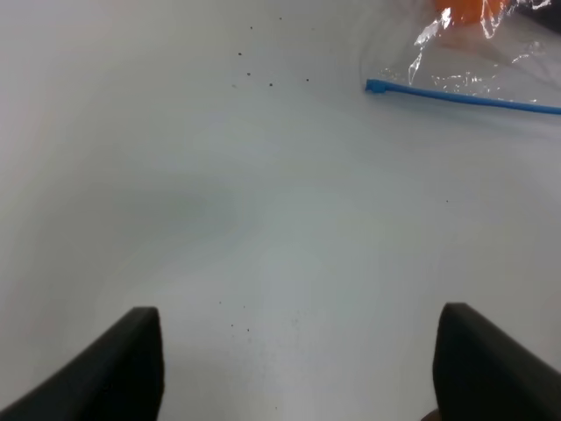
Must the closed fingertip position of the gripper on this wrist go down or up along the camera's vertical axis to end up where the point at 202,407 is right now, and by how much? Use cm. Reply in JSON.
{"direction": "down", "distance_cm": 8.0}

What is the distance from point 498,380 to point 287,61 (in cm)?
41.3

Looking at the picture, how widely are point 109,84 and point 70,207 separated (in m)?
0.12

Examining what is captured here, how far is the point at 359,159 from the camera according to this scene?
1.366ft

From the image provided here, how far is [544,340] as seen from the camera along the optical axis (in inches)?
13.09

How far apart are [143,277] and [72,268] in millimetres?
48

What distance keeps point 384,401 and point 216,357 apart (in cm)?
10.2

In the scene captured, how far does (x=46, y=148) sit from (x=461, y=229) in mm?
314

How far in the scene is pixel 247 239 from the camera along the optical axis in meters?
0.37

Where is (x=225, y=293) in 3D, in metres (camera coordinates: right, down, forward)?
(-0.039, 0.052, 0.346)

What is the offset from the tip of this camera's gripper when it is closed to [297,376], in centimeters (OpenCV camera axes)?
(0.4, 6.6, 19.2)

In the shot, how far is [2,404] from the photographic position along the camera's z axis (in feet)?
0.98

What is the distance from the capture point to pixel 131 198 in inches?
15.28

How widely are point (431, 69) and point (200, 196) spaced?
0.791 feet

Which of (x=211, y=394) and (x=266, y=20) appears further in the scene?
(x=266, y=20)

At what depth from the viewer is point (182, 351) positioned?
323mm

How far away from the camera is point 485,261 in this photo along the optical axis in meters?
0.36

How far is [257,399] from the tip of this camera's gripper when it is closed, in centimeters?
20.1

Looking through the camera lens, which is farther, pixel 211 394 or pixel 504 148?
pixel 504 148

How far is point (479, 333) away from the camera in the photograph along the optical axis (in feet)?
0.34

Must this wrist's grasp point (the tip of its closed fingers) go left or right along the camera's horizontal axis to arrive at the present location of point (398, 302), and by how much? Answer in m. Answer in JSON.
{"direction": "right", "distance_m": 0.070}

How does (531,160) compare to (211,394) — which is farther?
(531,160)

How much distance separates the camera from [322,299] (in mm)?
345

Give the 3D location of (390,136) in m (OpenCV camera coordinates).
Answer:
(0.085, -0.063, 0.431)

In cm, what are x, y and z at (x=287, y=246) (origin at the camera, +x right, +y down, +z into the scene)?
(0.1, 2.2, 36.8)
